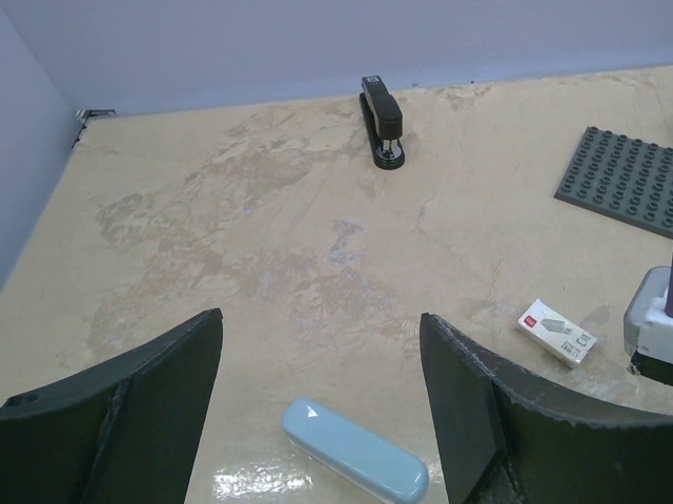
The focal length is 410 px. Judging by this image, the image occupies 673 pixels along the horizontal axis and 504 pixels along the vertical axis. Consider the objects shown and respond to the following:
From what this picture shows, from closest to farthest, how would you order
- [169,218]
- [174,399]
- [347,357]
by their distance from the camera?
[174,399] → [347,357] → [169,218]

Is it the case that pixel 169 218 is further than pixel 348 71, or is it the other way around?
pixel 348 71

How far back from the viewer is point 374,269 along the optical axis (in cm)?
39.5

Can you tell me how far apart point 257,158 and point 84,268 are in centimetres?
22.6

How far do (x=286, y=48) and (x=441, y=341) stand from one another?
548 millimetres

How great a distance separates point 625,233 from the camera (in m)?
0.401

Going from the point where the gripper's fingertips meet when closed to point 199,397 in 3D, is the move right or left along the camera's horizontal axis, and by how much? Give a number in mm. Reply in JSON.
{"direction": "left", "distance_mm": 35}

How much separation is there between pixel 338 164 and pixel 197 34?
266mm

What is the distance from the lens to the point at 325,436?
0.877 ft

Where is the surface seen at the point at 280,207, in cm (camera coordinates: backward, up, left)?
(-45.2, 5.3, 6.9)

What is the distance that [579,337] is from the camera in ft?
1.057

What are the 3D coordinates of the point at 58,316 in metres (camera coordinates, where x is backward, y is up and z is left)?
(-0.386, -0.058, 0.271)

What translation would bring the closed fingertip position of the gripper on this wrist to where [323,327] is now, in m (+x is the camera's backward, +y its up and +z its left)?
(-0.214, -0.039, 0.009)

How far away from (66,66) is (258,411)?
553mm

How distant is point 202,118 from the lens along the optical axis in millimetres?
566

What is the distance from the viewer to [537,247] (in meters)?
0.398

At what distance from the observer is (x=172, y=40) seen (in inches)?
21.30

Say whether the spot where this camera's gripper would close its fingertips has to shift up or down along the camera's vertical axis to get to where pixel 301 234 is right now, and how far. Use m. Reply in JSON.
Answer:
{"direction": "up", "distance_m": 0.046}

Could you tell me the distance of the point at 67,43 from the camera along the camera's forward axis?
538 mm

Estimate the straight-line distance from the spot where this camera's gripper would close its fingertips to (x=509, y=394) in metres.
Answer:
0.082

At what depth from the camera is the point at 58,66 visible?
1.840 feet

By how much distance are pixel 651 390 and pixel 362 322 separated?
0.754ft

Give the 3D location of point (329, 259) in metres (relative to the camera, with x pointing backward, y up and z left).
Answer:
(-0.405, -0.004, 0.013)

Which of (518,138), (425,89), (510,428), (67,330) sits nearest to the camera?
(510,428)

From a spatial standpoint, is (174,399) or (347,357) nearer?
(174,399)

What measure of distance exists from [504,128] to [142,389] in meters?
0.523
